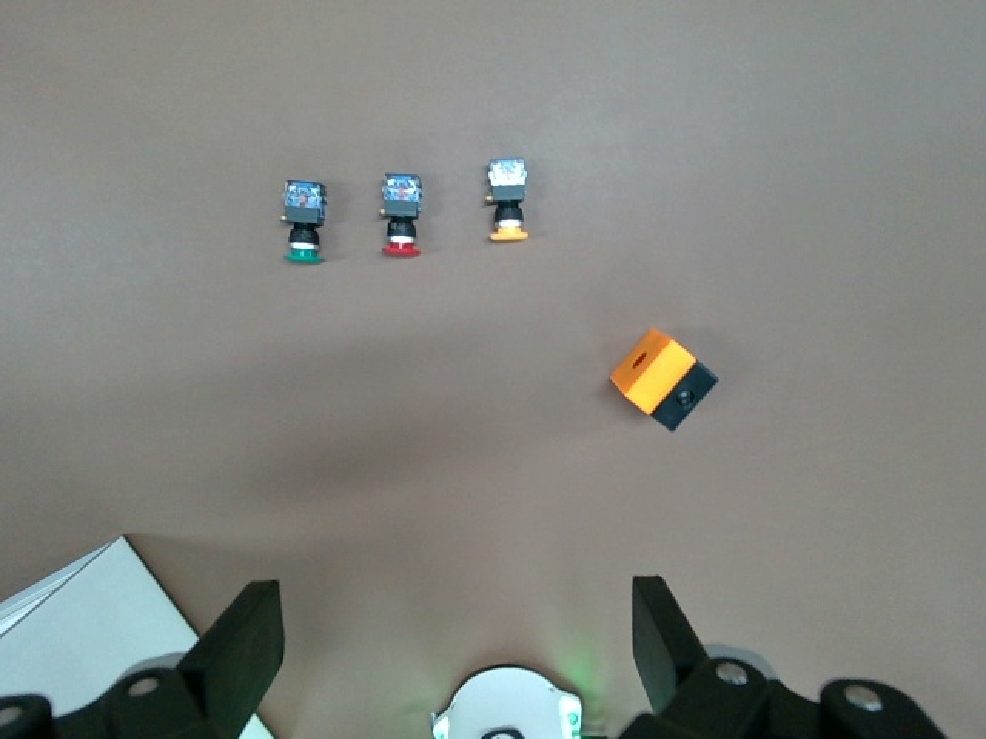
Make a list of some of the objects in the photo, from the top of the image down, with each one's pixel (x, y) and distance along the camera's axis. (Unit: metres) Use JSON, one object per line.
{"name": "orange and black block", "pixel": [660, 376], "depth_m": 0.579}
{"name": "white box", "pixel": [102, 618], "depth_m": 0.597}

